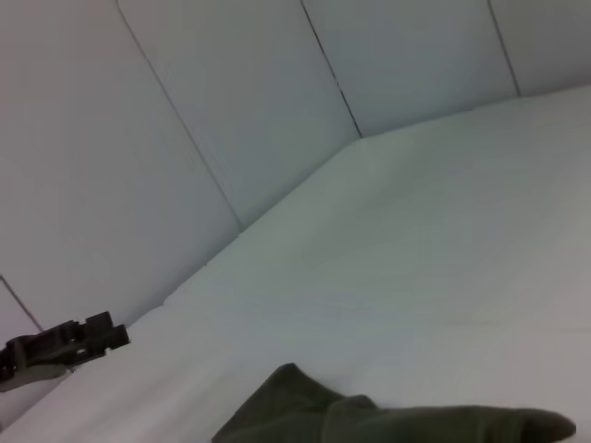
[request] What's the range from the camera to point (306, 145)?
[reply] 118.0 cm
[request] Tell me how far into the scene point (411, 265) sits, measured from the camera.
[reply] 62.9 cm
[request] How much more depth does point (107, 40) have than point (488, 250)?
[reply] 32.2 cm
